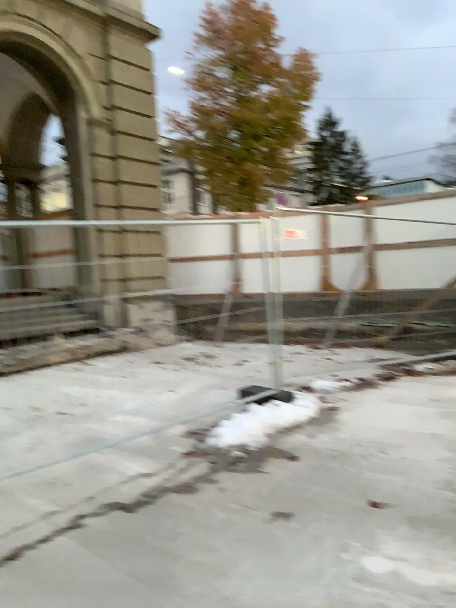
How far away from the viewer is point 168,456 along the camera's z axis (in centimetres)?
409

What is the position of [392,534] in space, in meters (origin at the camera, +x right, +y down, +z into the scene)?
(0.88, 1.27, 2.70)

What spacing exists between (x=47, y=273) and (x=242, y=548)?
2396 millimetres

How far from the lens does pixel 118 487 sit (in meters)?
3.55

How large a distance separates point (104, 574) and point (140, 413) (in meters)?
2.17

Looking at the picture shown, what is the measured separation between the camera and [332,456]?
3.82m

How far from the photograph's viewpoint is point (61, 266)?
392 cm

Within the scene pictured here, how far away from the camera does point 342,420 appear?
15.0 feet

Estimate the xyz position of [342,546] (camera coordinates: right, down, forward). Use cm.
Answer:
(60, 130, 263)

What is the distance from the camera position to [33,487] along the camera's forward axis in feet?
12.2

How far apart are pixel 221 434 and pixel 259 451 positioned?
1.39ft

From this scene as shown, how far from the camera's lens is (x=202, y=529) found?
115 inches

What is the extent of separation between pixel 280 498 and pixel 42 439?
2.39 m

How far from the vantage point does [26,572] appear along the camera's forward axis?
2.64m

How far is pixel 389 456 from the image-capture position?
12.2 feet

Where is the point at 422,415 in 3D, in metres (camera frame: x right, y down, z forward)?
(1.76, 1.06, 4.53)
